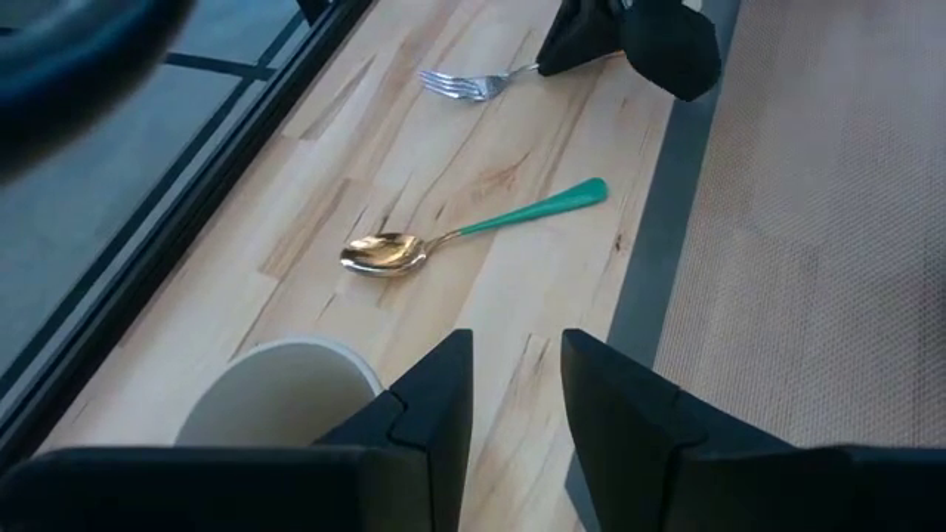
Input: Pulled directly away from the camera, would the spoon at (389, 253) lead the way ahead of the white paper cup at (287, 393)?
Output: yes
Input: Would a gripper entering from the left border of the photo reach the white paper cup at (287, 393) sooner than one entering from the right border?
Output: yes
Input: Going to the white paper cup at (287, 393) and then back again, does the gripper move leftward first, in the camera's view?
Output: yes
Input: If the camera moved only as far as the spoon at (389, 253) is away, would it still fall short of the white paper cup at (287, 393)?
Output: no
